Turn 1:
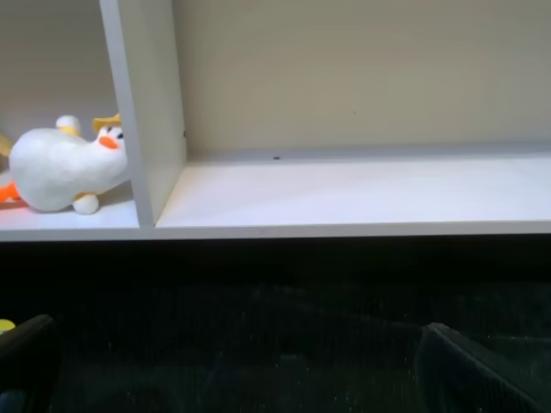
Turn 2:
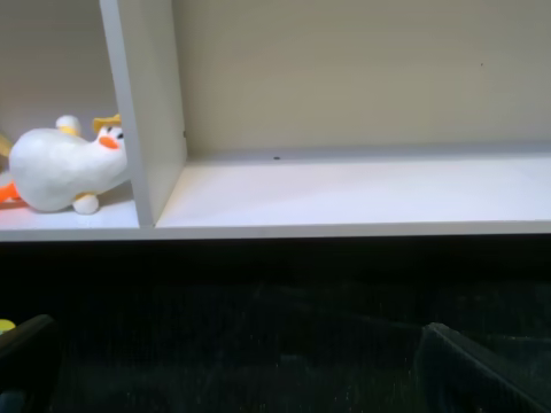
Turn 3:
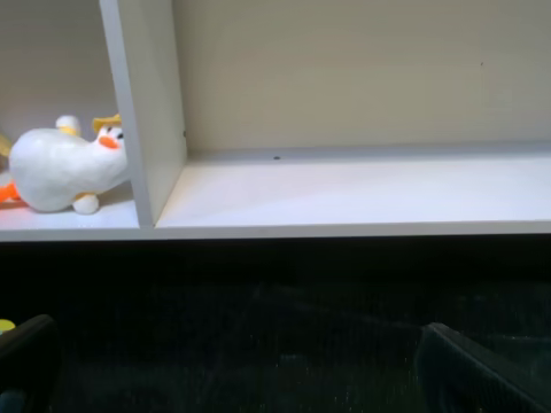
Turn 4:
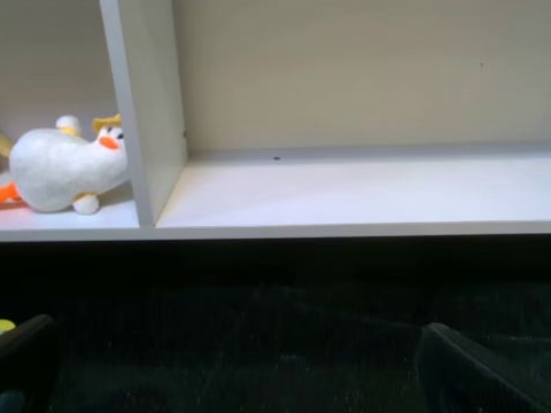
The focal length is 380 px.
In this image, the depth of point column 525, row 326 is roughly 32 cm.
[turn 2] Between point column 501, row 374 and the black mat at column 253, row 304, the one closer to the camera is point column 501, row 374.
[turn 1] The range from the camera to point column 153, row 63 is 33 cm.
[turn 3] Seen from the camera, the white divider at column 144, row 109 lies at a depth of 30 cm.
